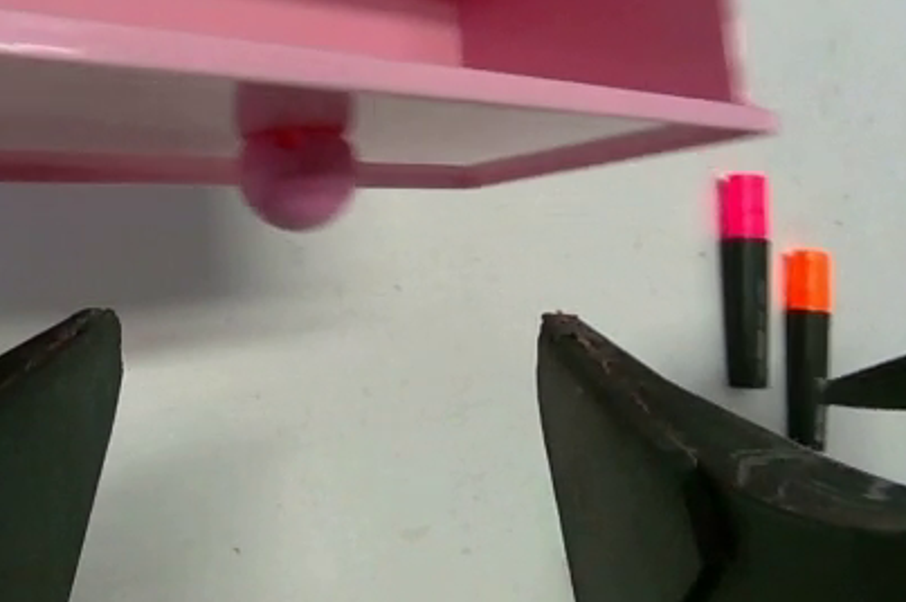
how much further forward from fingertips to the pink highlighter near column 740, row 189
Reply in plain English.
Answer:
209 millimeters along the approach axis.
Left or right: where is the pink highlighter near column 740, row 189 relative to the jaws? Reply in plain English.
Answer:
The pink highlighter near column 740, row 189? right.
Which way is the orange highlighter near column 805, row 268 from the fingertips, left or right, and how far? Reply in plain English.
Answer:
Probably 241 millimeters right.
Would the hand remain short of the orange highlighter near column 805, row 268 following a 100 millimeters forward move along its axis? (yes/no)
Answer:
yes
